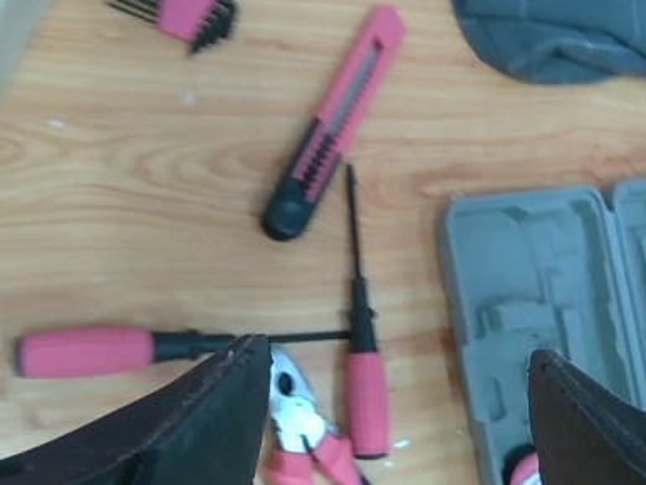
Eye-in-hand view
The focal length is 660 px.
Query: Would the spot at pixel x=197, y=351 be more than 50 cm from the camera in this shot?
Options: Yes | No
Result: No
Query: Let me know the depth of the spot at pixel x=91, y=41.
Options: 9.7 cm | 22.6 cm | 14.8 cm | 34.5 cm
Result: 34.5 cm
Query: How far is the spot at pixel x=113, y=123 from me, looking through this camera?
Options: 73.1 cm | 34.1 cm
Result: 34.1 cm
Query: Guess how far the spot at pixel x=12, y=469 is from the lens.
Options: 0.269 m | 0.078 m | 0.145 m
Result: 0.078 m
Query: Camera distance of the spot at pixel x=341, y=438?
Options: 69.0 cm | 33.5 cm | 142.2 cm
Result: 33.5 cm
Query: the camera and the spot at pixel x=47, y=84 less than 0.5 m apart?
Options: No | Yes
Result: Yes
